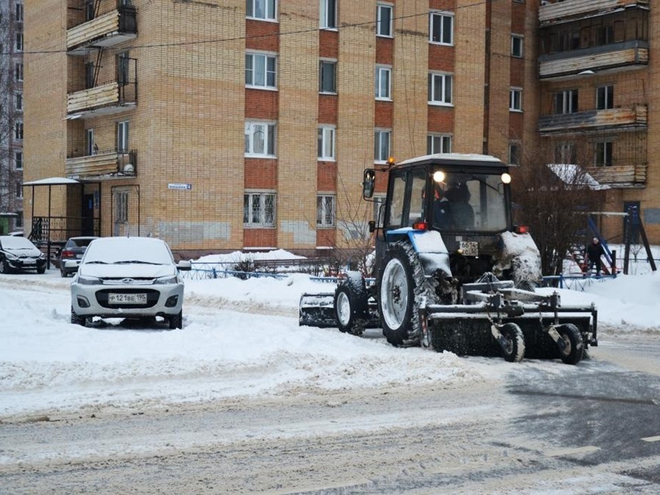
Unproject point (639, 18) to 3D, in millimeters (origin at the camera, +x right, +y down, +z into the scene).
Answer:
(14233, -10505, 45250)

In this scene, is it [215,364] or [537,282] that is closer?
[215,364]

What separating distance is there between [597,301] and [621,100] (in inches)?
1149

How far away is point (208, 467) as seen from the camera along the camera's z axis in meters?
6.50

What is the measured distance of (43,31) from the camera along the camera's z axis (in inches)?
1697

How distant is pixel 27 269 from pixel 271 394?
26.8m

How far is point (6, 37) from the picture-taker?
234ft

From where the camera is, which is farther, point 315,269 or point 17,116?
point 17,116

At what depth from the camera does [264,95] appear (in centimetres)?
3716

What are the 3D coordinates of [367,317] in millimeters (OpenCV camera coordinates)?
(547, 1029, 14375)

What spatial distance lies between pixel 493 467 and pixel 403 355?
492 cm

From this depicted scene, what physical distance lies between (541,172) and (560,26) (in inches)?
896

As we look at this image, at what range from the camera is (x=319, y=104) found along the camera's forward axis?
1516 inches

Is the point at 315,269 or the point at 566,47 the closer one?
the point at 315,269

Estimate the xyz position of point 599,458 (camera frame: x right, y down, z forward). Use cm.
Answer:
(188, 147, 687)

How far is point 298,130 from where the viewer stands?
38000mm

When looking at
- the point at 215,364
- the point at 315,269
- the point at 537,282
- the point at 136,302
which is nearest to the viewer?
the point at 215,364

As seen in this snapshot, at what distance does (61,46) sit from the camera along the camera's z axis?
136 ft

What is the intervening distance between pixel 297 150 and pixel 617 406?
2973cm

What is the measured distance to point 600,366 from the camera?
11.6 meters

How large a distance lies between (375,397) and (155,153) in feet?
89.1

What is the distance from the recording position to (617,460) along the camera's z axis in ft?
22.4

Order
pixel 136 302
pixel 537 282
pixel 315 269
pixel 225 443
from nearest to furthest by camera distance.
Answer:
pixel 225 443 → pixel 537 282 → pixel 136 302 → pixel 315 269
